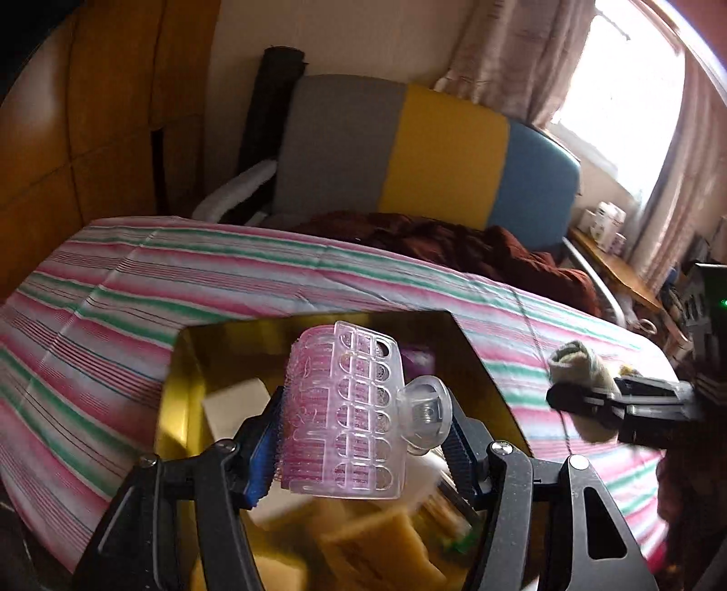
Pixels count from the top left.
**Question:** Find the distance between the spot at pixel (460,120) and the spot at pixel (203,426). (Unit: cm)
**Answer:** The segment joining the spot at pixel (460,120) and the spot at pixel (203,426) has a length of 101.0 cm.

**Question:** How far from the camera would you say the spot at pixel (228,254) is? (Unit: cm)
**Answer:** The spot at pixel (228,254) is at a depth of 37.7 cm.

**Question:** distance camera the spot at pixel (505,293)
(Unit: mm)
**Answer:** The depth of the spot at pixel (505,293) is 443 mm.

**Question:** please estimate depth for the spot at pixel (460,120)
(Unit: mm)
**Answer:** Relative to the camera, the spot at pixel (460,120) sits at a depth of 703 mm.

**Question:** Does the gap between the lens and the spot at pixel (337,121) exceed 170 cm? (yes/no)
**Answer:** No

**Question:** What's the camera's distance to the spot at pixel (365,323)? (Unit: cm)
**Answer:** The camera is separated from the spot at pixel (365,323) by 27.5 cm.

